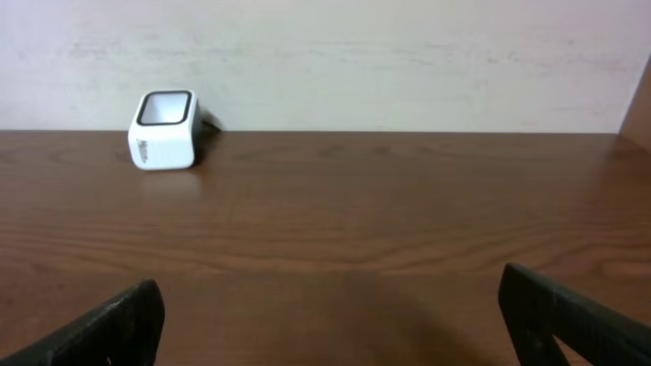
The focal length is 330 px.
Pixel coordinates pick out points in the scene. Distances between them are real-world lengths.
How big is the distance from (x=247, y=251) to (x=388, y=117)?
0.36m

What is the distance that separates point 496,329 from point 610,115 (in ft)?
1.71

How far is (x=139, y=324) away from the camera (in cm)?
8.0

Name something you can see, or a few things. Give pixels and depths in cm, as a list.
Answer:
- pale wall (408, 51): 52.3 cm

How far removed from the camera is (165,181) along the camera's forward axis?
1.498ft

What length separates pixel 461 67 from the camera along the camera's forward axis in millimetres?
532

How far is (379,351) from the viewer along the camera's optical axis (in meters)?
0.25

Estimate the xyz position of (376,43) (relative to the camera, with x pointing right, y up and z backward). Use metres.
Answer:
(0.086, 0.218, -0.519)

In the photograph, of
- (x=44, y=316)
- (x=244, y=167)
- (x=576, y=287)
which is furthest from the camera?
(x=244, y=167)

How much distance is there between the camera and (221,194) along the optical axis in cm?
42.7

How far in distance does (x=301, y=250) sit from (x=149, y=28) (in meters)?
0.44

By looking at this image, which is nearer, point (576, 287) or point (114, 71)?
point (576, 287)

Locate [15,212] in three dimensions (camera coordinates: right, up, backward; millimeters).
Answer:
(-371, -38, -396)

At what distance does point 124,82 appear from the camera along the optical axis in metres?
0.57

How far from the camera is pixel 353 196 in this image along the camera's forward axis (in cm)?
42.3

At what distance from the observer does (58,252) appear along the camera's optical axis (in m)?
0.34

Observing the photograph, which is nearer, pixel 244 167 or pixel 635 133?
pixel 244 167

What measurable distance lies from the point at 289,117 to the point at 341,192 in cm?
21.9
